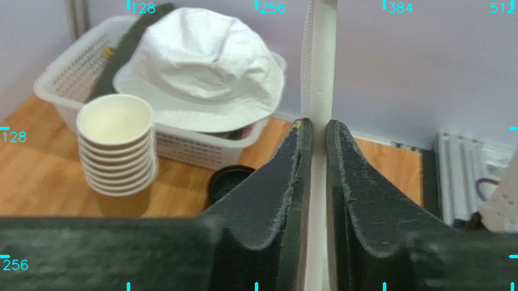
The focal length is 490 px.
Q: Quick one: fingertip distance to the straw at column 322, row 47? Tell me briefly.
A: Approximately 2.9 cm.
